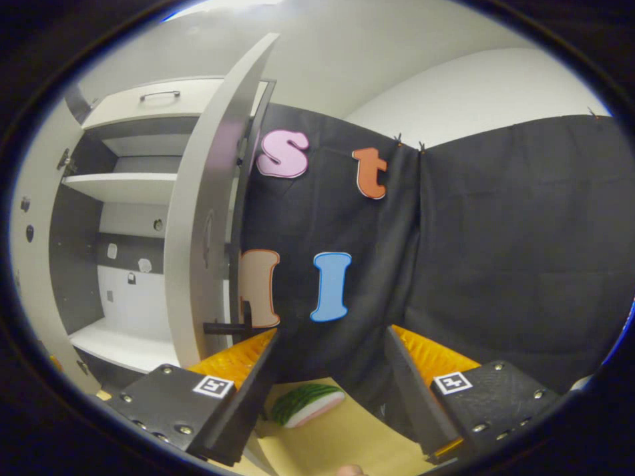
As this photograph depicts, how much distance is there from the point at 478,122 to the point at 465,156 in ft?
1.021

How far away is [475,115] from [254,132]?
1.199 metres

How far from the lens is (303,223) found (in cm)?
82.5

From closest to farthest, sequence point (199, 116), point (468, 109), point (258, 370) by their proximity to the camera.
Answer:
point (258, 370), point (199, 116), point (468, 109)

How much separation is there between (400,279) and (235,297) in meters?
0.775

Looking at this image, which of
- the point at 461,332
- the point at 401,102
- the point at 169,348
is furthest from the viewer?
the point at 401,102

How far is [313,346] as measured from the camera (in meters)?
0.822

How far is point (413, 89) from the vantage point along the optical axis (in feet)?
3.936

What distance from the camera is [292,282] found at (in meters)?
0.806

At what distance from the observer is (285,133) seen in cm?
80.4

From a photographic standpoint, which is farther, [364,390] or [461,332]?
[364,390]

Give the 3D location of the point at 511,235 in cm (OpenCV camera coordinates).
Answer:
(72.8, -1.3, 56.4)

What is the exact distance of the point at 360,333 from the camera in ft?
2.816

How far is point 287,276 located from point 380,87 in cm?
198.7

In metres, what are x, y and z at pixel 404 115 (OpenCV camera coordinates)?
(0.625, -1.042, 1.264)

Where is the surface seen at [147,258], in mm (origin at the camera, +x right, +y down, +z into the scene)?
(-544, 70, 526)

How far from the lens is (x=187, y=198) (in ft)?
0.410

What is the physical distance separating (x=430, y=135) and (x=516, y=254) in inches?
37.24

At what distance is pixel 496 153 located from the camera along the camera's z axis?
0.637 meters

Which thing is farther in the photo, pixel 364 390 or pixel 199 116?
pixel 364 390

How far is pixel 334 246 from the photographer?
0.862m

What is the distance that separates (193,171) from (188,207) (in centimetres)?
3.0
